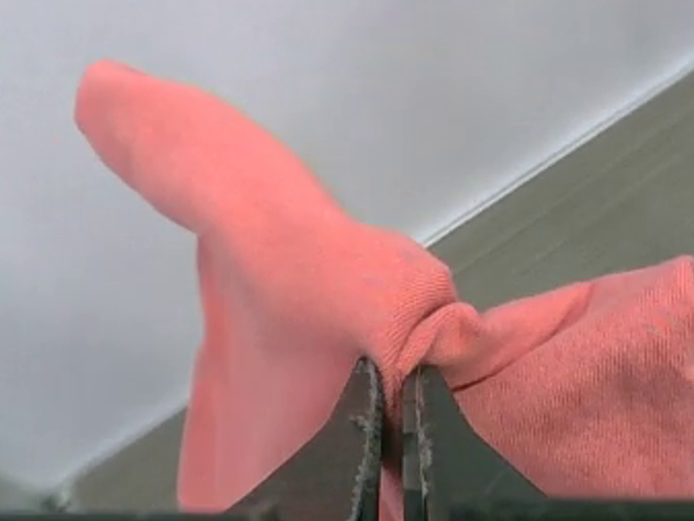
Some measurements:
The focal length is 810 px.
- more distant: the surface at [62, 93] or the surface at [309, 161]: The surface at [309, 161]
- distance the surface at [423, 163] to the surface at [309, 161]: 11.7 centimeters
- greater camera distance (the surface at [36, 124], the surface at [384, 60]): The surface at [384, 60]
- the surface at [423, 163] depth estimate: 73.5 centimeters
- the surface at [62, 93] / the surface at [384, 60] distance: 23.9 centimeters
